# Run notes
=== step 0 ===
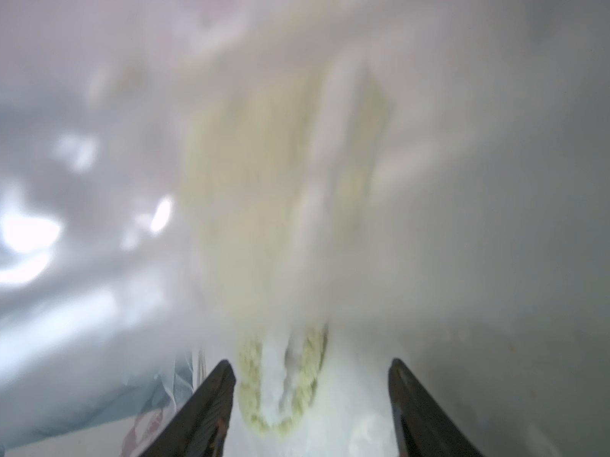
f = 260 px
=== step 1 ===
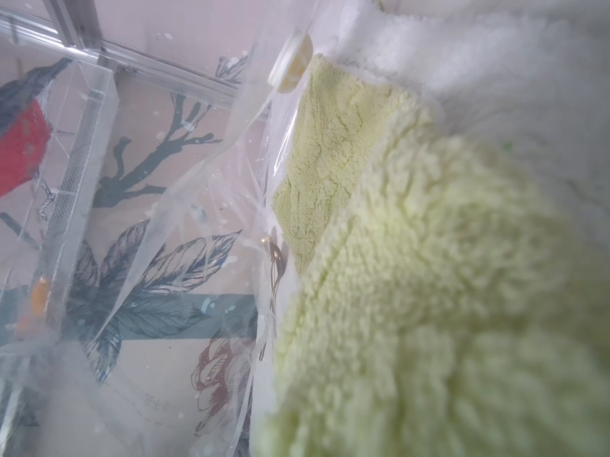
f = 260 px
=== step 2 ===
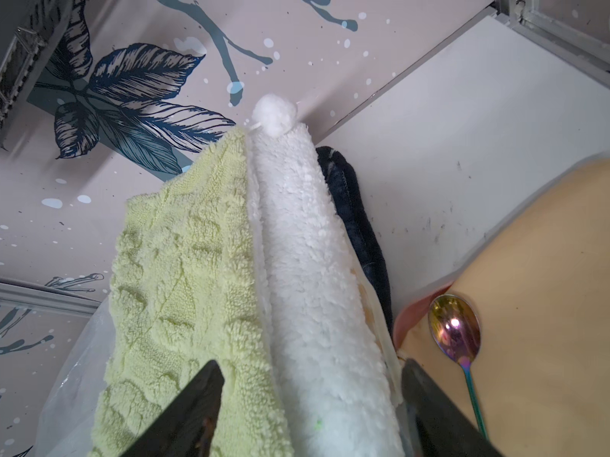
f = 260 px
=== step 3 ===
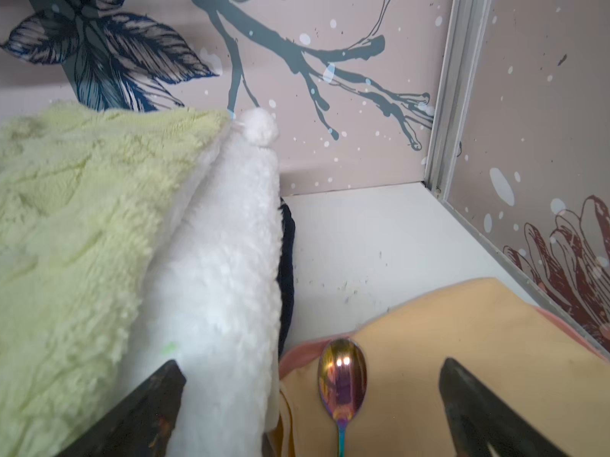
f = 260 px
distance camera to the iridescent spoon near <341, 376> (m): 0.199
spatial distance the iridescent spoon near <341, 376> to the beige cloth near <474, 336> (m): 0.127
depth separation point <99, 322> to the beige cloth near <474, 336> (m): 0.135
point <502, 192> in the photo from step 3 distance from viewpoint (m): 0.386
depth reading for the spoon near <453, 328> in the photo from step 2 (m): 0.220
